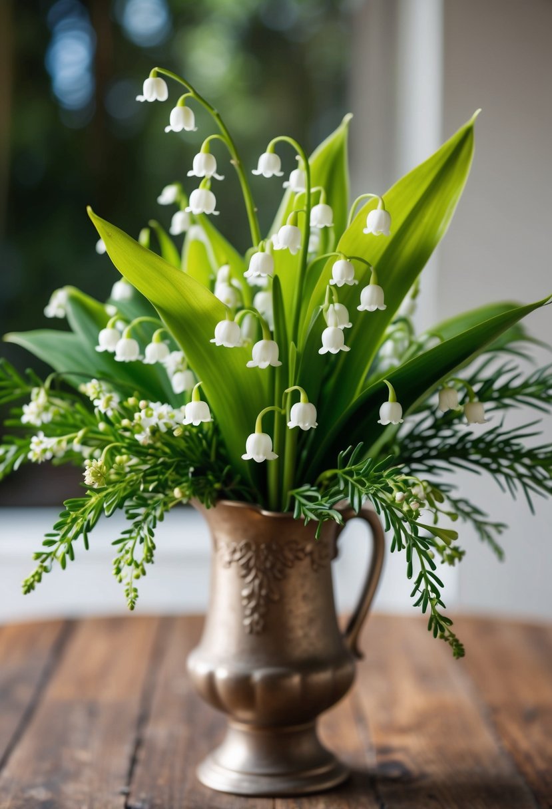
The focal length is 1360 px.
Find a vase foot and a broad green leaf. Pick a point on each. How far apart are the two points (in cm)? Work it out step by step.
Vase foot: pixel (271, 762), depth ≈ 63.4 cm
Broad green leaf: pixel (391, 259), depth ≈ 60.1 cm
Gap in the image plane ≈ 23.7 cm
Depth gap = 63.4 - 60.1 = 3.3 cm
Total distance = sqrt(gap in the image plane^2 + depth gap^2) = sqrt(23.7^2 + 3.3^2) = 23.9 cm
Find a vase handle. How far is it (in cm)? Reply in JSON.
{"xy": [370, 575], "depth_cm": 66.2}
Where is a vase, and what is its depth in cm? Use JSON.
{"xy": [275, 648], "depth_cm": 61.9}
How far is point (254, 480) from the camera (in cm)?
61.6
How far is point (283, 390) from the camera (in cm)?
60.3
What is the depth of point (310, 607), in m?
0.624
